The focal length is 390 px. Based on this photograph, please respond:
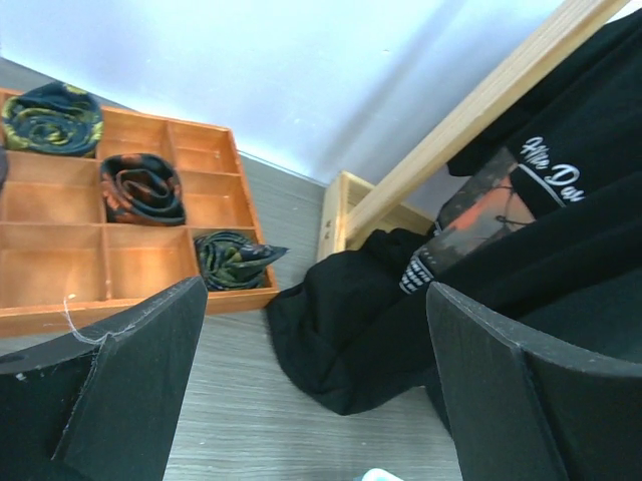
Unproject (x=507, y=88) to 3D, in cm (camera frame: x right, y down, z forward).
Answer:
(17.0, -14.1, 35.5)

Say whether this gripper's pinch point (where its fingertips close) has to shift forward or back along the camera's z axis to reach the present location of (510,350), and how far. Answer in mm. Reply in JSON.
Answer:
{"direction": "back", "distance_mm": 65}

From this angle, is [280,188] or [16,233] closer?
[16,233]

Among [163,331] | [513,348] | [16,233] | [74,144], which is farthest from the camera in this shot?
[74,144]

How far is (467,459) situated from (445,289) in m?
0.050

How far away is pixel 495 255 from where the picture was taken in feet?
1.042

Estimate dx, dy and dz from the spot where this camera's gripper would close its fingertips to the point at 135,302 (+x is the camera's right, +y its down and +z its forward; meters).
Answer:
(-0.169, 0.038, 0.212)

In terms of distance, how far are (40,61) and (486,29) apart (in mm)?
581

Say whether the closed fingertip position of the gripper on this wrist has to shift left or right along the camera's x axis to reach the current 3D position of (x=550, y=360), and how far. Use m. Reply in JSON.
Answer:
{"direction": "right", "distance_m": 0.045}

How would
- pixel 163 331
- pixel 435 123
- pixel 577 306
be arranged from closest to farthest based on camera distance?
pixel 163 331, pixel 577 306, pixel 435 123

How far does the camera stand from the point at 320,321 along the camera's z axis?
18.69 inches

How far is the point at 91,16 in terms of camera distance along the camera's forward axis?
0.470 meters

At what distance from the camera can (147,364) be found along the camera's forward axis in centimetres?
9.9

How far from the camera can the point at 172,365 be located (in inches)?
4.53

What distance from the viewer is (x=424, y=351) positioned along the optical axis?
34.4 cm

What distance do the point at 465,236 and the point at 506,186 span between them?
6.5cm

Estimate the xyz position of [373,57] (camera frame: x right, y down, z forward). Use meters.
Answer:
(0.071, -0.249, 0.526)

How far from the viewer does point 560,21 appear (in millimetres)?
323

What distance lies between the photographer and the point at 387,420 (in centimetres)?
48.7

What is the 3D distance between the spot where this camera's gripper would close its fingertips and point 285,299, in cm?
31.4

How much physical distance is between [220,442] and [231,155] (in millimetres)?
357

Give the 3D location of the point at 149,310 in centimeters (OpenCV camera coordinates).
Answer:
(-4.6, 1.8, 10.6)

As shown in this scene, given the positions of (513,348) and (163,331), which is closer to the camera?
(513,348)

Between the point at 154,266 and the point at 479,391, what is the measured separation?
406 millimetres

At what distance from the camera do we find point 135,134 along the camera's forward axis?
0.505 metres

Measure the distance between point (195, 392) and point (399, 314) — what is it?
0.721ft

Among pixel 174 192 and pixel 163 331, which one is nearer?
pixel 163 331
